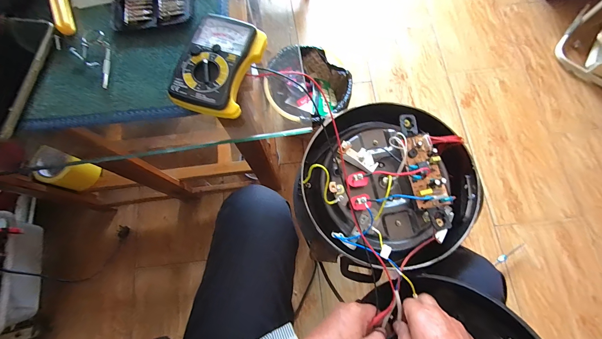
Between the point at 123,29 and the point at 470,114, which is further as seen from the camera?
the point at 470,114

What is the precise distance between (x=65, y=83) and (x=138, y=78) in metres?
0.090

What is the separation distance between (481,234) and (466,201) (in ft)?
2.025

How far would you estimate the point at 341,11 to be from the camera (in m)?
1.259

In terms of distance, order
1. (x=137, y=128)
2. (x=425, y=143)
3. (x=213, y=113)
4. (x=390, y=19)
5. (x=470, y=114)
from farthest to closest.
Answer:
1. (x=390, y=19)
2. (x=470, y=114)
3. (x=137, y=128)
4. (x=425, y=143)
5. (x=213, y=113)

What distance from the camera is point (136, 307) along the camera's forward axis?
34.48 inches

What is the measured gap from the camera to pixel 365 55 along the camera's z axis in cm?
118.9

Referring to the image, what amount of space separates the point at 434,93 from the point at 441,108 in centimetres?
6.9

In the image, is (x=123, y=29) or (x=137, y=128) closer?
(x=123, y=29)

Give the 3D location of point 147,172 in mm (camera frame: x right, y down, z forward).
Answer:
(-435, 8, 787)

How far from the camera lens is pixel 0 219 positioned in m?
0.709

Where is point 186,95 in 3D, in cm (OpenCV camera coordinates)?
(-12.3, -7.9, 29.9)

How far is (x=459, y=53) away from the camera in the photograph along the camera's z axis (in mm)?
1141

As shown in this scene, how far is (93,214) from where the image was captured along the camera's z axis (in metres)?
0.939

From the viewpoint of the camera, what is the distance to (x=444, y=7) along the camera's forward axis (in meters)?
1.216

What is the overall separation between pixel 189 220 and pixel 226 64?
0.766 metres

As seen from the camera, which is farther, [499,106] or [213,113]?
[499,106]

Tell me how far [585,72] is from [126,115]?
153.0cm

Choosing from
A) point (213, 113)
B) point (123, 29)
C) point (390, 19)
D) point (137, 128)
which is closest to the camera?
point (213, 113)

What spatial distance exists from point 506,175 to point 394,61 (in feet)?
1.982

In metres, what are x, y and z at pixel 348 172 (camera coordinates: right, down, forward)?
(0.076, 0.004, 0.450)

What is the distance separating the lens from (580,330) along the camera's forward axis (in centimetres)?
84.1

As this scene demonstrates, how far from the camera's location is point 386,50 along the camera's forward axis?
1183mm
